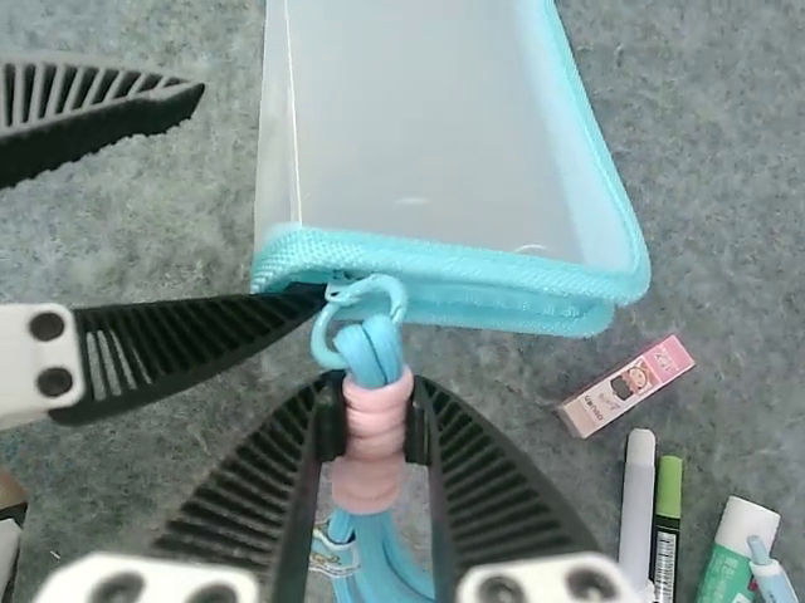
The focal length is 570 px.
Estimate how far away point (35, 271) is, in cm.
24.2
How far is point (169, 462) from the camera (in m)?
0.235
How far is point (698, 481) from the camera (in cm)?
25.2
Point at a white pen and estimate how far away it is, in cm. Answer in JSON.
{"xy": [638, 504], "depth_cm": 24.1}
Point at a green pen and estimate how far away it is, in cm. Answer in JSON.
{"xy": [667, 504], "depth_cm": 24.5}
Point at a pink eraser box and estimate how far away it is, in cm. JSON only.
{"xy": [625, 386], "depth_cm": 24.2}
